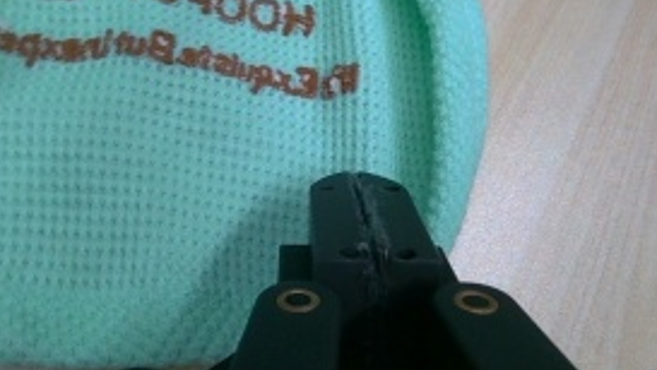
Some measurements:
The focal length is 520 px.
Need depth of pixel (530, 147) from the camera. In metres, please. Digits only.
0.135
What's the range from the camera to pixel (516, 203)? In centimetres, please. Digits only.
12.9
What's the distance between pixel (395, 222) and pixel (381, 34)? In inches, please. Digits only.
1.9
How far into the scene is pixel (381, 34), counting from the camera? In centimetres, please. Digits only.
11.2
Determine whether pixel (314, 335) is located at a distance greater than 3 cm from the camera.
Yes
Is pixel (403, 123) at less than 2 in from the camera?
No
